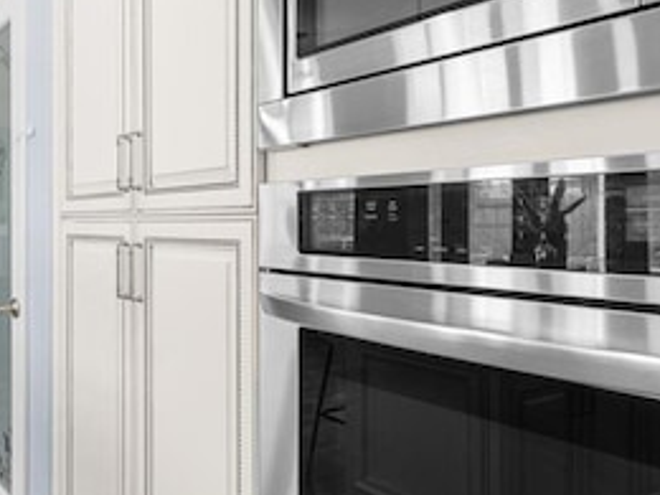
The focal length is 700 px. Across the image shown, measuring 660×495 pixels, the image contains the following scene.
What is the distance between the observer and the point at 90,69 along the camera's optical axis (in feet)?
5.48

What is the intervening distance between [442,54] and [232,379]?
68 centimetres

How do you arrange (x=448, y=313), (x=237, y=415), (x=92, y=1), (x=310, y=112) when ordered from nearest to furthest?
(x=448, y=313)
(x=310, y=112)
(x=237, y=415)
(x=92, y=1)

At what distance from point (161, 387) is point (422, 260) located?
755 mm

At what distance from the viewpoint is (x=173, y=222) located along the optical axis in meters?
1.39

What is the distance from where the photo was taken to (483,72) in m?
0.85

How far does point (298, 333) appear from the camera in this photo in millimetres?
1116

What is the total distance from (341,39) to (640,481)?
649mm

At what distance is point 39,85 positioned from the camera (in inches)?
77.2

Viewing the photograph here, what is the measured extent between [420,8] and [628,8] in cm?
26

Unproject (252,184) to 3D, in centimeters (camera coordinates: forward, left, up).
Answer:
(120, 14, 11)

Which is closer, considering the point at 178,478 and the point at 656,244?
the point at 656,244

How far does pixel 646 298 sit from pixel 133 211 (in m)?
1.08

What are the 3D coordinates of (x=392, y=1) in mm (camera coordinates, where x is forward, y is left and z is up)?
(964, -74, 329)

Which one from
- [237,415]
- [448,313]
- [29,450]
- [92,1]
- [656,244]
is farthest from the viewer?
[29,450]

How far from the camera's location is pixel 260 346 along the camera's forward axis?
47.2 inches

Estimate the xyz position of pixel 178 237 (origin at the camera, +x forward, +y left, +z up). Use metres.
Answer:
(1.38, 0.31, 0.02)

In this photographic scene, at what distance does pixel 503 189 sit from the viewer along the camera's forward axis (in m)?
0.84

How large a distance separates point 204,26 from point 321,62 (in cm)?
35

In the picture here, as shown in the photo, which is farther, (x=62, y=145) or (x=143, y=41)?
(x=62, y=145)

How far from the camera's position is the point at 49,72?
1909mm

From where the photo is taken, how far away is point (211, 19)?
50.1 inches

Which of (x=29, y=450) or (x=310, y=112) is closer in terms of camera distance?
(x=310, y=112)
